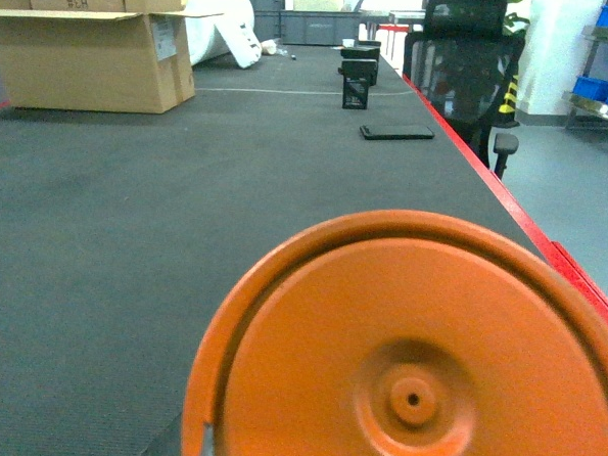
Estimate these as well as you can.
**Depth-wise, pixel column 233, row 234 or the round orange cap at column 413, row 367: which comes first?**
round orange cap at column 413, row 367

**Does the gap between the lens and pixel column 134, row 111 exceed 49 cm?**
Yes.

